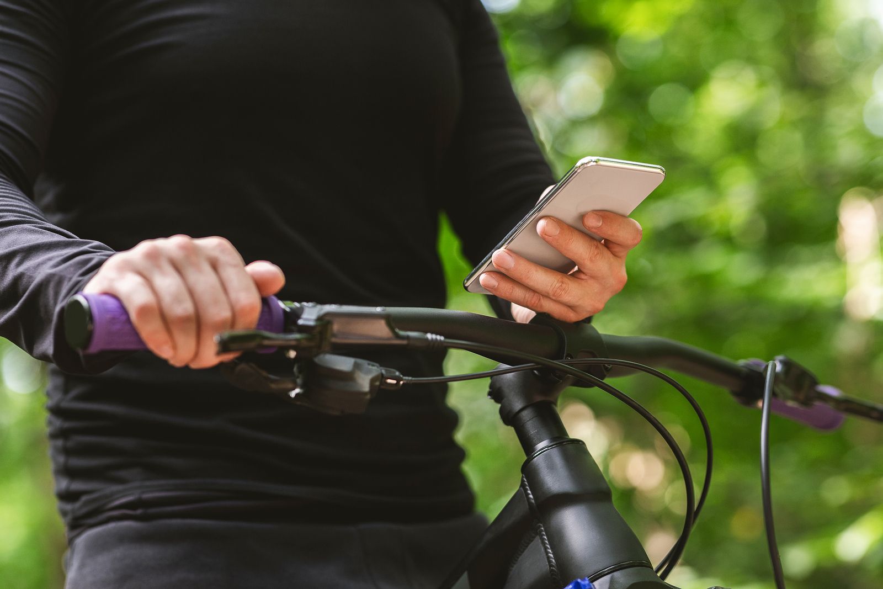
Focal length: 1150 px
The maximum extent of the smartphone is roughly 15 cm.
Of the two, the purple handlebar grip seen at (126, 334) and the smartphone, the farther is the smartphone.
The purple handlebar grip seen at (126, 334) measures 3 cm across.
